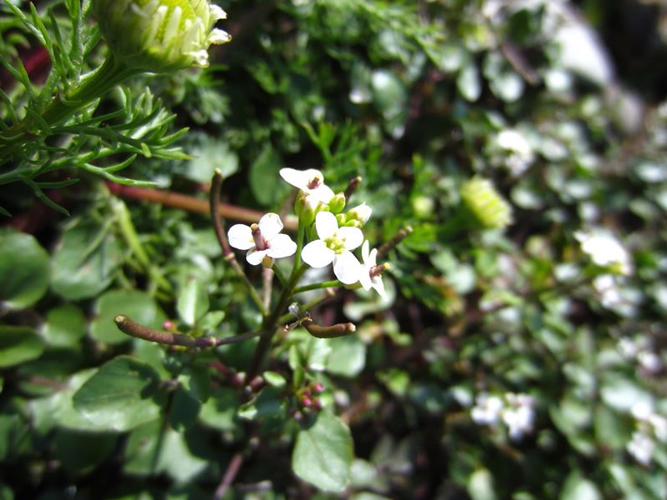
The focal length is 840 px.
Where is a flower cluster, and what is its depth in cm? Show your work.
Location: (318, 232)
Edge pixels: (234, 225), (388, 265)
Span in the image = √((388 - 234)² + (265 - 225)²) = 159 px
Physical span ≈ 1.2 cm
Distance from the camera = focal length · physical span / span in the image = 840 · 1.2 / 159 = 6.3 cm
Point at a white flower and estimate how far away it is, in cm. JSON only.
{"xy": [334, 248], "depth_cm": 6.5}
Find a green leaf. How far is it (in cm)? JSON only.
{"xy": [120, 395], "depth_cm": 7.6}
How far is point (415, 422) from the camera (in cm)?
11.3
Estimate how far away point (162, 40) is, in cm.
6.0
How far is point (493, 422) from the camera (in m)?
0.113
